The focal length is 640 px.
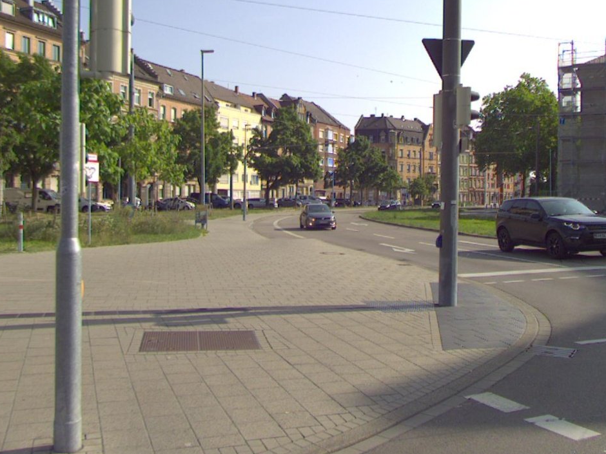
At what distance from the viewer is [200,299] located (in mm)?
9406

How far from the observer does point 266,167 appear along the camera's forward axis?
7558 centimetres

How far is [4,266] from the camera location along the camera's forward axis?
12809 mm

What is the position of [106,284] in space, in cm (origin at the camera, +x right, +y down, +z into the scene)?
(-327, 91, 1065)

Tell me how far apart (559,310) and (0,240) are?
16.3 m

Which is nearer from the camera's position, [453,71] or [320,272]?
[453,71]

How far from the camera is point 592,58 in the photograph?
2188 inches

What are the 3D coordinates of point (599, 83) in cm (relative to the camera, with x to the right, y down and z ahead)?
(2488, -1164, 5367)

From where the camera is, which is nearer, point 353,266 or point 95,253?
point 353,266

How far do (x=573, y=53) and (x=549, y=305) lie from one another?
50909 mm

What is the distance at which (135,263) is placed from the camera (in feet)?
45.5

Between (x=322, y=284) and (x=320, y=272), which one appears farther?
(x=320, y=272)

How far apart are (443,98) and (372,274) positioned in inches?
169

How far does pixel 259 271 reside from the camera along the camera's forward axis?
503 inches

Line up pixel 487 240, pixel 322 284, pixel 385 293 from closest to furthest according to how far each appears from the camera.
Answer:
pixel 385 293 < pixel 322 284 < pixel 487 240

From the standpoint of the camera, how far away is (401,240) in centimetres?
2531

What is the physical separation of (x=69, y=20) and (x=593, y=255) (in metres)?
16.6

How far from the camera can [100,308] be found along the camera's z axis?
851 cm

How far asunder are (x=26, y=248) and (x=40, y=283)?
20.2 feet

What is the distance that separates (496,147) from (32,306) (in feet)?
251

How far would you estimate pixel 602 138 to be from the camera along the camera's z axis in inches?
2169

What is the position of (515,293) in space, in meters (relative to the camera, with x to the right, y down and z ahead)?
(3.69, 1.11, 11.23)

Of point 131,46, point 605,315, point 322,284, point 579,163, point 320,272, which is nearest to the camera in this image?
point 131,46
